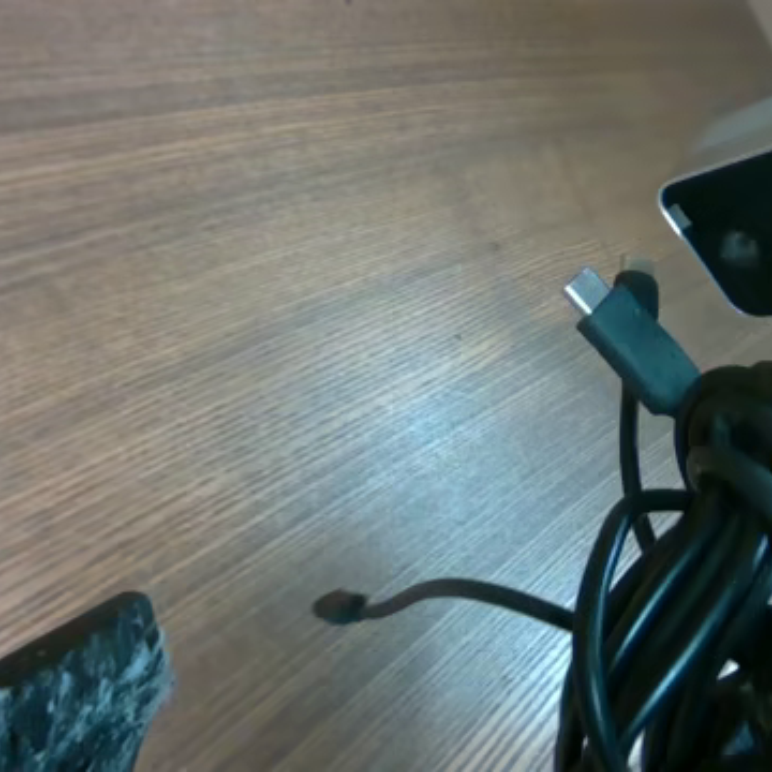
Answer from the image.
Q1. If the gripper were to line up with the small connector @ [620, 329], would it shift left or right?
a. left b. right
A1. b

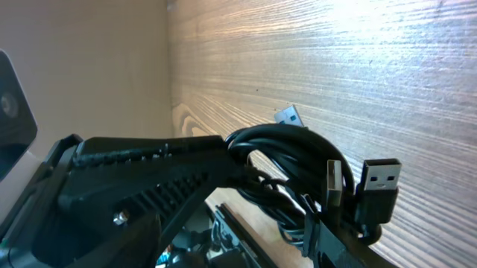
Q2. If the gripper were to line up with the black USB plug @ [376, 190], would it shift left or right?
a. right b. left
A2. a

